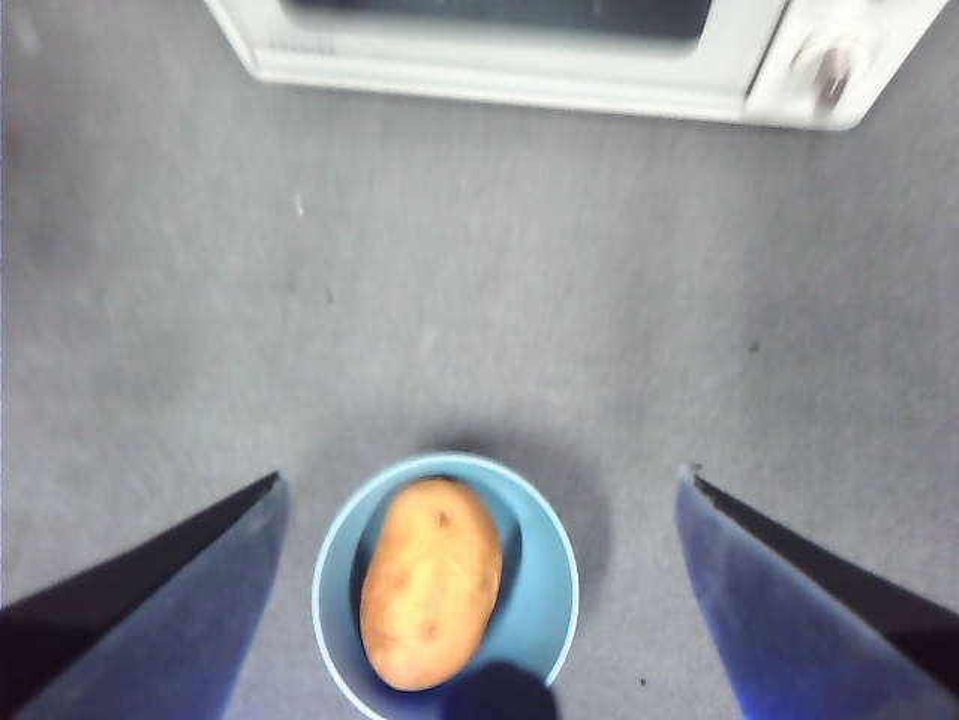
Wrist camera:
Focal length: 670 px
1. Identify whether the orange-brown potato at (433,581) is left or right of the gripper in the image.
left
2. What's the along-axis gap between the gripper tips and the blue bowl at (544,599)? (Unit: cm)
14.4
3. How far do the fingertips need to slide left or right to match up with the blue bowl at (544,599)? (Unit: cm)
right 2.6
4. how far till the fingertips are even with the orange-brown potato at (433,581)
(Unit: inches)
4.9
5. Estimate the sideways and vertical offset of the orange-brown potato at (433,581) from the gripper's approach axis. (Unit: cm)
left 2.5, down 12.6
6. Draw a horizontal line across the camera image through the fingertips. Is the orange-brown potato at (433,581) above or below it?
below
